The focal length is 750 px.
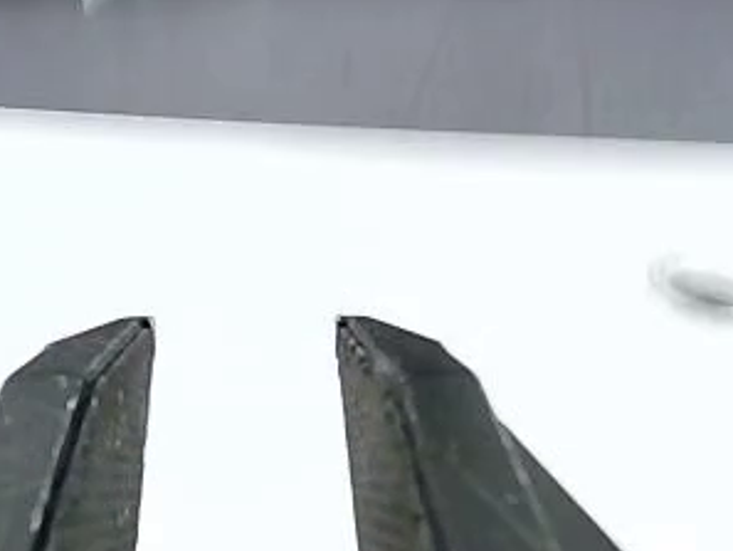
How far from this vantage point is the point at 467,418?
0.07 metres

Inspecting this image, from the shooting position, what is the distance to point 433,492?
6.2cm

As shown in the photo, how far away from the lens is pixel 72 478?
59mm

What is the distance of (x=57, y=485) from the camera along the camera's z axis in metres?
0.06

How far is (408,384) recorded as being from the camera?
0.07 metres

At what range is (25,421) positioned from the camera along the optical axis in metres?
0.06

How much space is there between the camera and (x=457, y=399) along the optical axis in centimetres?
7.1
